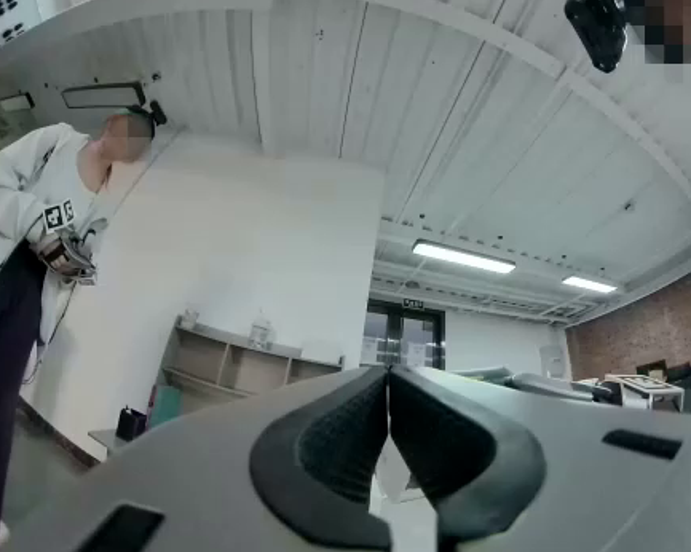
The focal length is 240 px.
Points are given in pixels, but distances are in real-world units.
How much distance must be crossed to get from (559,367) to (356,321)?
533.0 cm

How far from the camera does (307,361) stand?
1.139 m

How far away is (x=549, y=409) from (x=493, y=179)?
226.4cm

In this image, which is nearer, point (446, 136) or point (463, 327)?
point (446, 136)

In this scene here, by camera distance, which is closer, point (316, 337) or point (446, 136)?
point (316, 337)

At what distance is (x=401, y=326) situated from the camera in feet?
13.645

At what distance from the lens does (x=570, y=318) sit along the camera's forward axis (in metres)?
3.830

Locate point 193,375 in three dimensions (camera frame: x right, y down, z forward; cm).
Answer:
(-78.0, 51.3, 113.3)

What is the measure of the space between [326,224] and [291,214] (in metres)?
0.250

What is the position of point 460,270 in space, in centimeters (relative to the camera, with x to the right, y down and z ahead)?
(160.1, -6.1, 312.2)

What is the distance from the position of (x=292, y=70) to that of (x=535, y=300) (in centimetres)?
451.8

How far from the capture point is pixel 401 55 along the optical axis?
1095 mm

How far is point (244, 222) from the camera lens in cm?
154.9

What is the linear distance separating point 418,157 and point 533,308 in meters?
4.035

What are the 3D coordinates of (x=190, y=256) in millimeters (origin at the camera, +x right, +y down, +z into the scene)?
(-966, -108, 1410)

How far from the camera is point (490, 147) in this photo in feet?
4.897

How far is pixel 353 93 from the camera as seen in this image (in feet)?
4.575

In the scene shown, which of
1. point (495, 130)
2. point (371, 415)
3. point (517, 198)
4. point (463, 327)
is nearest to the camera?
point (371, 415)

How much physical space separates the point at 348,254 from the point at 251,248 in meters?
0.610

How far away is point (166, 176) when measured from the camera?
1.634 metres

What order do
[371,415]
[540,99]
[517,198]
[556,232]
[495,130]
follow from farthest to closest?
[556,232]
[517,198]
[495,130]
[540,99]
[371,415]

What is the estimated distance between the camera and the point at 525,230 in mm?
2202
